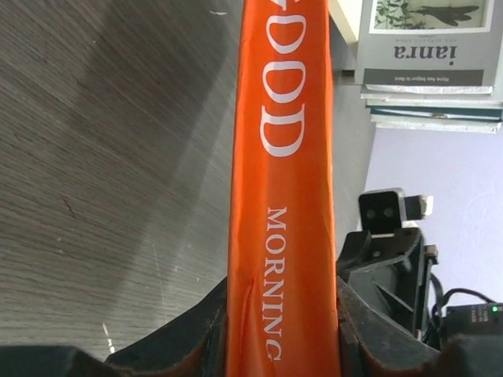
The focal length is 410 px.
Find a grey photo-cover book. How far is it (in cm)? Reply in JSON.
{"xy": [429, 40], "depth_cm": 45.2}
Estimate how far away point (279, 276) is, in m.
0.106
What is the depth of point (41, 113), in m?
0.195
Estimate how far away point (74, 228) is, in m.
0.221
